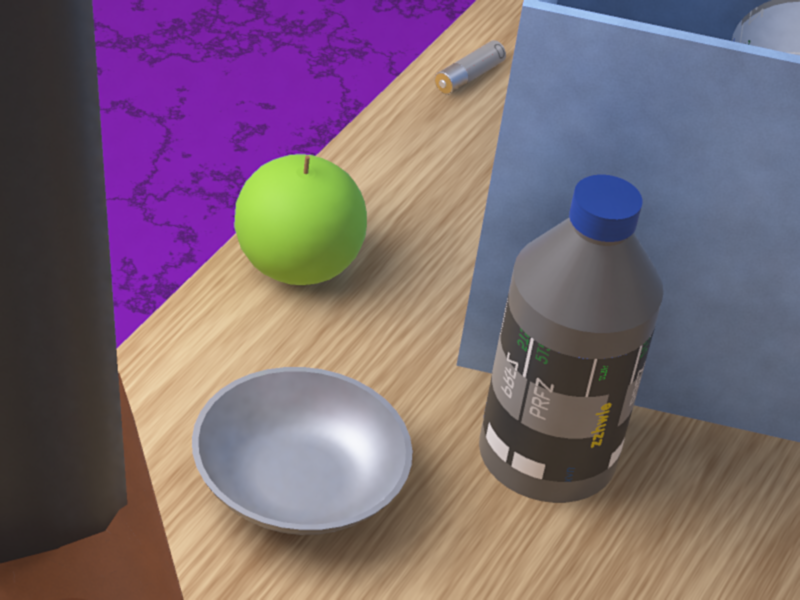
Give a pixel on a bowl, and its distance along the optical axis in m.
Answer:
[301, 450], 0.955 m

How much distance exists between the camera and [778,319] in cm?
95.3

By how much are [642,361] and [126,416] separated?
30.0 centimetres

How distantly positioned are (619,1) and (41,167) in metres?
0.688

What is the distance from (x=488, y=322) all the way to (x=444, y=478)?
0.084 m

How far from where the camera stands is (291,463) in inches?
37.33

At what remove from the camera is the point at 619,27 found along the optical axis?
86.4 cm

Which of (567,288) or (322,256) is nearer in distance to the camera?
(567,288)

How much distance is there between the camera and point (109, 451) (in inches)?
24.25

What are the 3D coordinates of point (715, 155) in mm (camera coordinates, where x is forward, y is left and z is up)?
(898, -141, 65)

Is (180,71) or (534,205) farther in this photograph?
(180,71)

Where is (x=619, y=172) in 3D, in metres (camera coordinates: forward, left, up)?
(0.915, -0.100, 0.058)

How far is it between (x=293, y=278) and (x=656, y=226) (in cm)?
19.6

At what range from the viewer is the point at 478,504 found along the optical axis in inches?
37.32

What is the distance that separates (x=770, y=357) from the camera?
0.969m

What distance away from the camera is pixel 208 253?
235.4cm

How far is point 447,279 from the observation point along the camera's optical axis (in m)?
1.062

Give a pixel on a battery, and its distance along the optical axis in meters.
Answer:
(470,67), 1.182 meters
